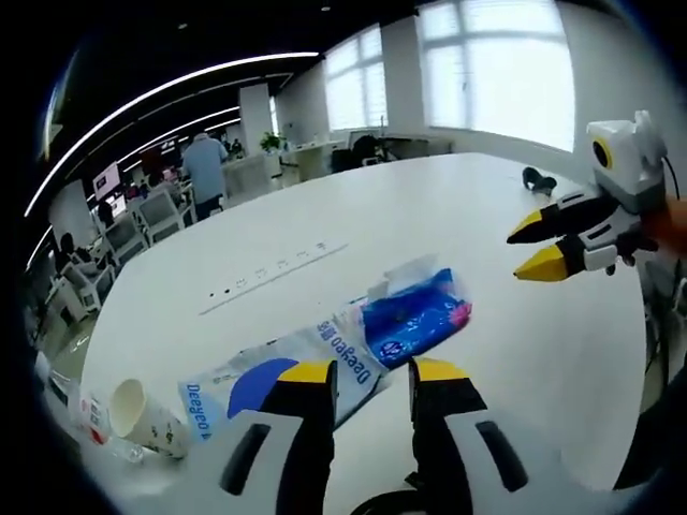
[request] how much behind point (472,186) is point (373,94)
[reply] About 77.6 inches.
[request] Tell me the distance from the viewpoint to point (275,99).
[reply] Maybe 202.3 inches.
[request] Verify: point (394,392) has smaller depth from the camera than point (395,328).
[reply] Yes.
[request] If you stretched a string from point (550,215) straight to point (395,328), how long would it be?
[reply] Around 8.1 inches.
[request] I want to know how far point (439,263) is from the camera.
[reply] 14.1 inches, roughly.
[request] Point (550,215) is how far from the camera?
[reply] About 6.5 inches from the camera.
